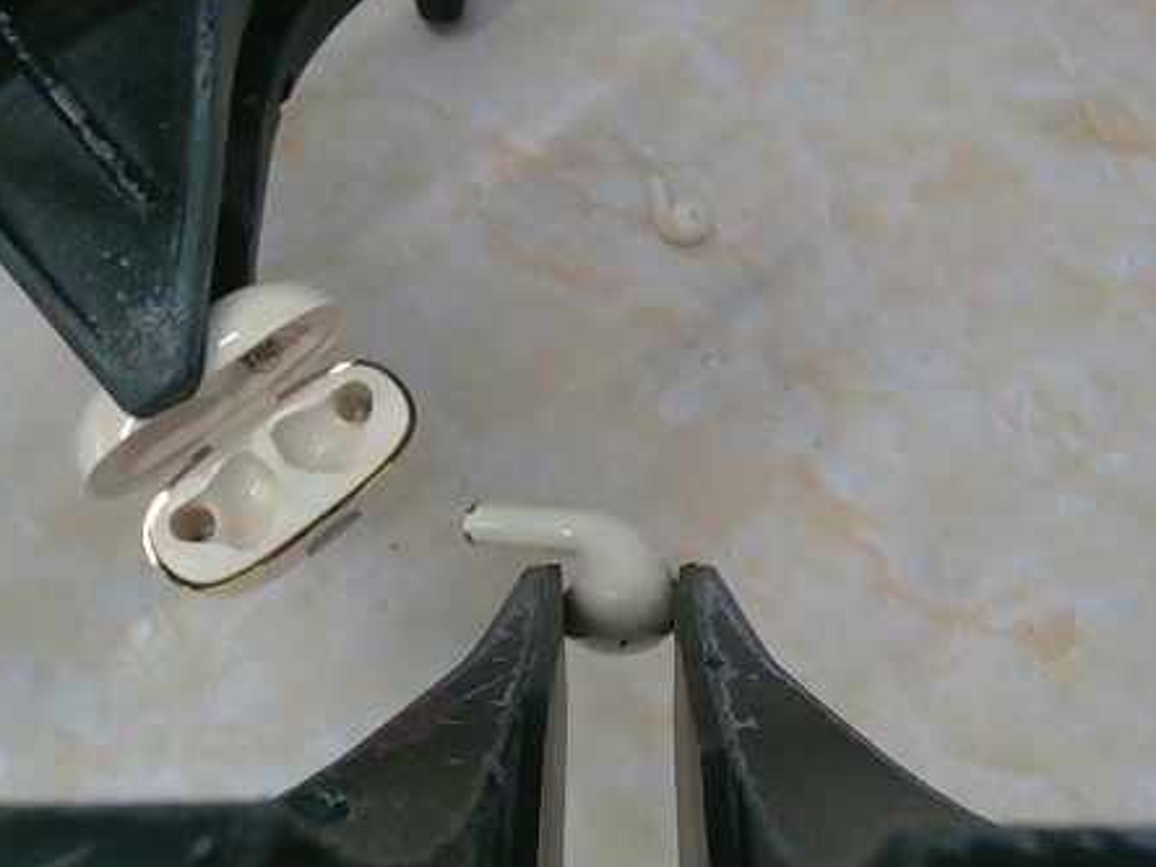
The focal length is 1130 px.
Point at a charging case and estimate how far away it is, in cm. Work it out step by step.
Position in the image: (256, 456)
Edges: (143, 519), (348, 363)
Size in pixels = sqrt((348 - 143)^2 + (519 - 363)^2) = 258 px
Physical size ≈ 4.5 cm
Distance = focal length * physical size / size in pixels = 1130 * 4.5 / 258 = 19.7 cm
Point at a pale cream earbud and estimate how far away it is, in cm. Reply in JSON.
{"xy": [623, 576], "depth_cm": 14.2}
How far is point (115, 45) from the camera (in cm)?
18.9
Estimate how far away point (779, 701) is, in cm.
9.8
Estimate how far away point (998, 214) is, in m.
0.411
